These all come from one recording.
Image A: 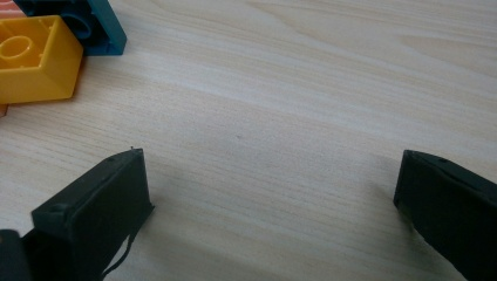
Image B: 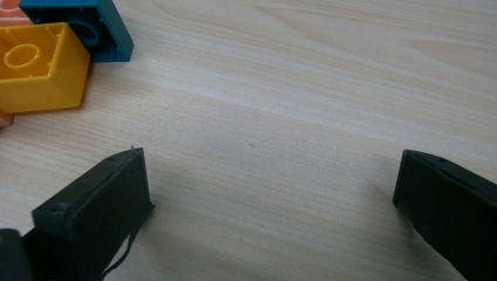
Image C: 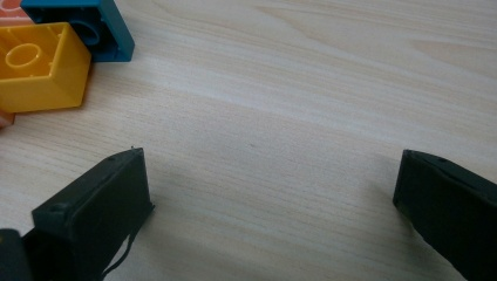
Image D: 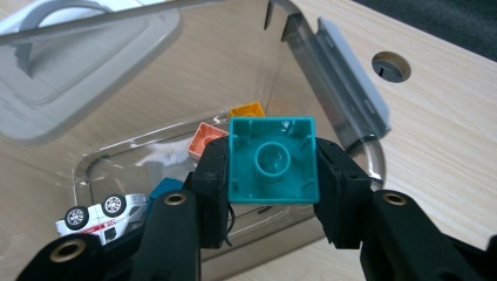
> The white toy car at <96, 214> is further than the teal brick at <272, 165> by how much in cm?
9.6
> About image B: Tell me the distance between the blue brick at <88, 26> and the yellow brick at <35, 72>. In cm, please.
2.9
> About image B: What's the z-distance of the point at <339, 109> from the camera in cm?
11.5
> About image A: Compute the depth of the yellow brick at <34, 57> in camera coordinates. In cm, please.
10.4
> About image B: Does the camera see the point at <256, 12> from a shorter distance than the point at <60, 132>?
No
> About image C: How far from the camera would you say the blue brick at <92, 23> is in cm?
11.1
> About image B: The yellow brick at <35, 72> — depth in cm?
10.0
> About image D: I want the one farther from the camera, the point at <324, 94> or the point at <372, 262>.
point at <324, 94>
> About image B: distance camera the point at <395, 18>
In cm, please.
14.4
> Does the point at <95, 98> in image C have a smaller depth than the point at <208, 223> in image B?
No
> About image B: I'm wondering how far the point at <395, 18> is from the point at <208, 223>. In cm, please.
14.9
